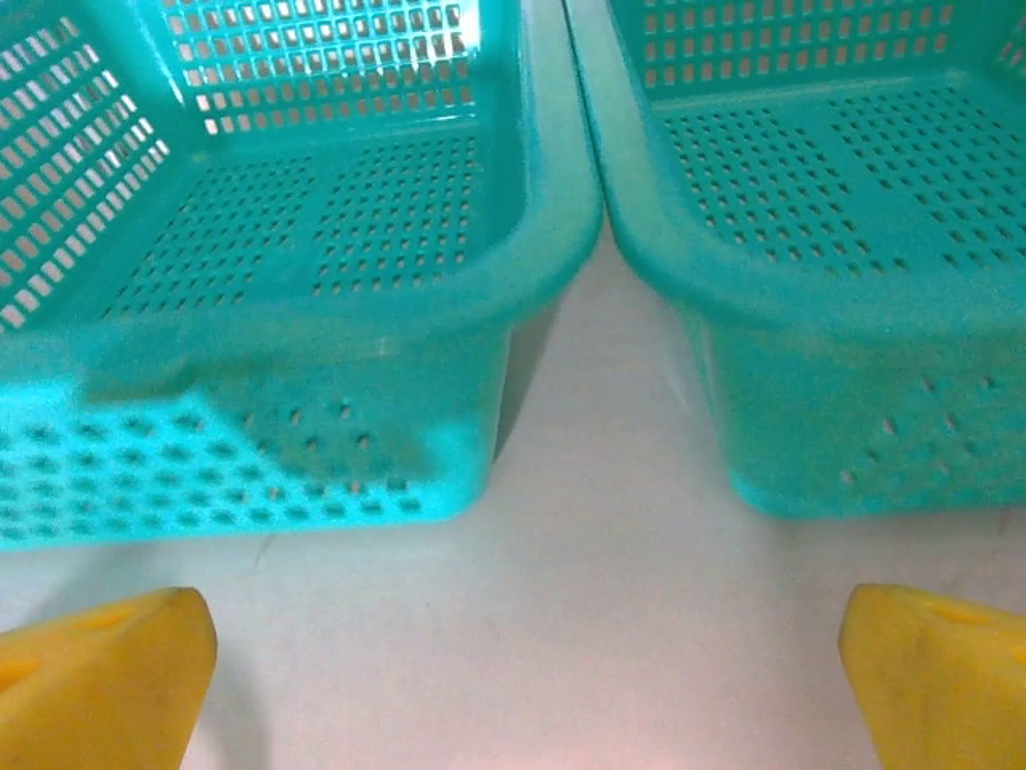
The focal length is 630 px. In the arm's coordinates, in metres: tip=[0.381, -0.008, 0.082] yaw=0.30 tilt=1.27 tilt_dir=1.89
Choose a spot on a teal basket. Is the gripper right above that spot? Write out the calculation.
Teal basket: at (813, 159)
Going straight down, the gripper lands at: (553, 762)
Offset right in the picture ≈ 0.139 m
Offset up in the picture ≈ 0.248 m
Picture right, in the arm's axes = (cos(yaw), sin(yaw)) = (cos(0.30), sin(0.30)) = (0.955, 0.296)
Picture up, in the arm's axes = (-sin(yaw), cos(yaw)) = (-0.296, 0.955)
Move = offset right × picture right + offset up × picture up = 0.139 × (0.955, 0.296) + 0.248 × (-0.296, 0.955) = (0.059, 0.278) m
New position = tip + move = (0.381, -0.008) + (0.059, 0.278) = (0.440, 0.270) m
Length of the move = √(0.059² + 0.278²) = 0.284 m
Lined up (within 0.02 m)? 0.284 ≥ 0.02, so no
